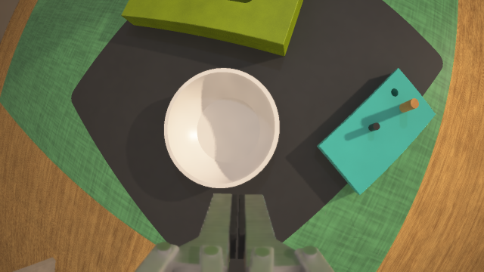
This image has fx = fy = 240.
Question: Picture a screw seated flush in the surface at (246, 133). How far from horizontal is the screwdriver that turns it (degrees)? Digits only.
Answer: 90

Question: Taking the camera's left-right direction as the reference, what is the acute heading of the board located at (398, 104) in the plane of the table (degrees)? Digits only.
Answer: 41

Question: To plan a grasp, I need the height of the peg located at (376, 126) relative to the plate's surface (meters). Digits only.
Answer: 0.014

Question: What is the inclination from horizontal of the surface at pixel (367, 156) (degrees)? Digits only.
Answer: 0

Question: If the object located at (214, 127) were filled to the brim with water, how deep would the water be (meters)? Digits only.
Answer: 0.032

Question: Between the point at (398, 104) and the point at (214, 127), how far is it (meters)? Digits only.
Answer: 0.182

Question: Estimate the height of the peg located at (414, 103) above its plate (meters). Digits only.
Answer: 0.024

